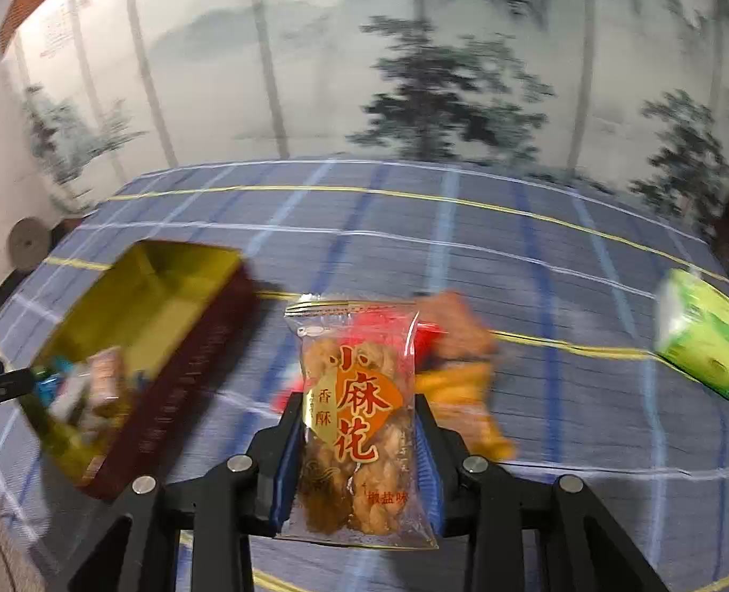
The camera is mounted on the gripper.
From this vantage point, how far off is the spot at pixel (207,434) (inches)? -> It's about 7.7 in away.
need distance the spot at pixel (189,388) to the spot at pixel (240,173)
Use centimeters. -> My estimate is 45.1 cm.
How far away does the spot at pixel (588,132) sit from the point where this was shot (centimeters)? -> That's 73.2 cm.
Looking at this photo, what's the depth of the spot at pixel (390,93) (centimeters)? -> 80.9 cm, roughly.
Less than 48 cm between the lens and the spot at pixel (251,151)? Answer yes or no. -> No
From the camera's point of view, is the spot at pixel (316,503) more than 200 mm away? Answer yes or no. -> No
